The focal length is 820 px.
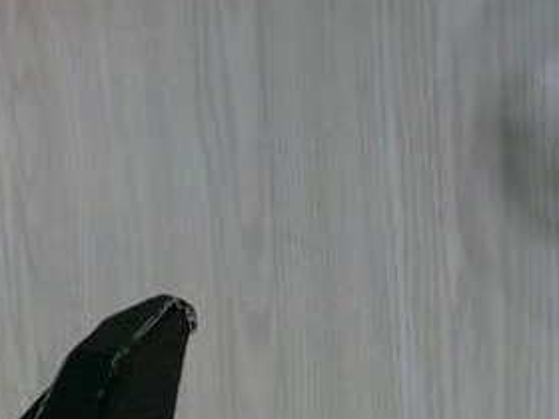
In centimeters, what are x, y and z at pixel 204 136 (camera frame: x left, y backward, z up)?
(4.2, -46.5, 4.1)

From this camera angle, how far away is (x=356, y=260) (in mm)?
429

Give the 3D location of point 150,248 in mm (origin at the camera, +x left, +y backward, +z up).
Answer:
(76, -490, -23)

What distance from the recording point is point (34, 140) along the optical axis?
1.724 feet

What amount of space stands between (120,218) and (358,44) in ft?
0.600

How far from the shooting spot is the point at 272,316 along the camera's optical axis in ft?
1.498

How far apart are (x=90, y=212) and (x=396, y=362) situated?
210 millimetres

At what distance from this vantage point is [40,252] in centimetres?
53.2

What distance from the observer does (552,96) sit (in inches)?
14.61

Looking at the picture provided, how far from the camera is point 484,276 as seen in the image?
399 millimetres

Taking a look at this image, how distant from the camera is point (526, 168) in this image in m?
0.383

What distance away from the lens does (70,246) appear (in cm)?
52.1

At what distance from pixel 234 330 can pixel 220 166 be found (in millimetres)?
93

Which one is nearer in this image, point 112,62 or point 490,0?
point 490,0

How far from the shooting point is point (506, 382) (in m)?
0.400

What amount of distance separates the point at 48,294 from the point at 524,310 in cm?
29.8

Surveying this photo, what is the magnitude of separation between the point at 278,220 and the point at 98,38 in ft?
0.516

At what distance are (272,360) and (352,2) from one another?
201mm

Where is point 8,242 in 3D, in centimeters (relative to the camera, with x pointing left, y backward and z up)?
(17.4, -54.6, -2.1)
